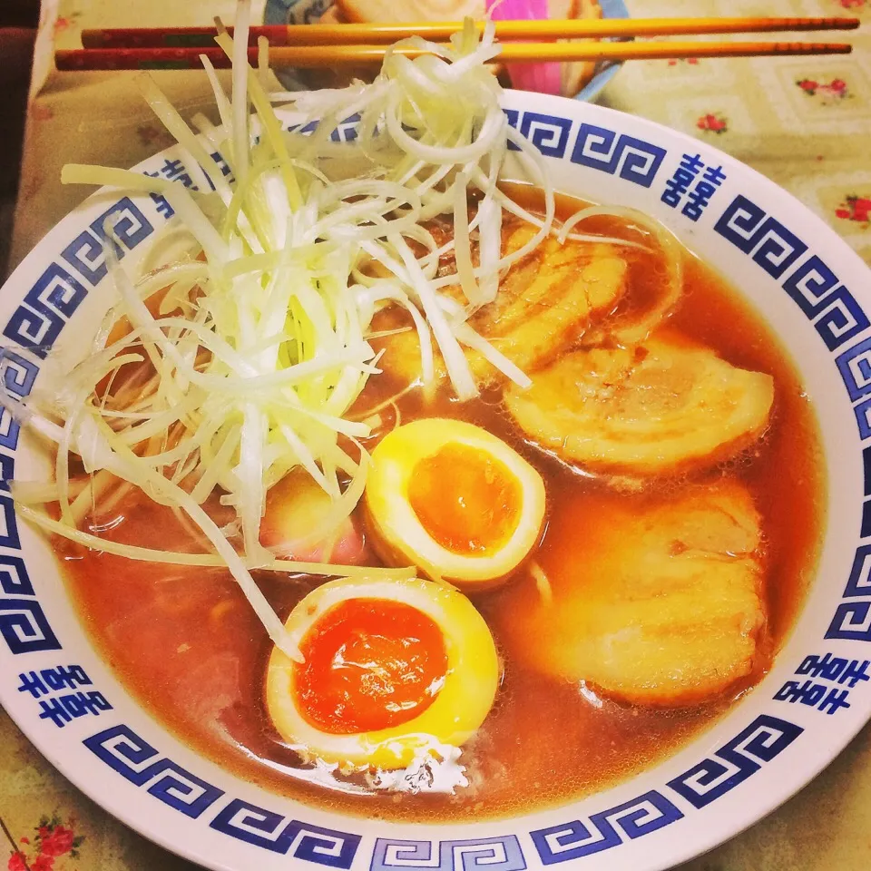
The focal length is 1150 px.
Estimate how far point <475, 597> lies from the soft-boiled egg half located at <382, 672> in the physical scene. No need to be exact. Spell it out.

Three centimetres.

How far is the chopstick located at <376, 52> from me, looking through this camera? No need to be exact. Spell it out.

Thirty-four centimetres.

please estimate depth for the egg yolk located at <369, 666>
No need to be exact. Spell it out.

Twenty-six centimetres.

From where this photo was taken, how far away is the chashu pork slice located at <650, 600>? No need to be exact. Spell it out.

Twenty-seven centimetres.

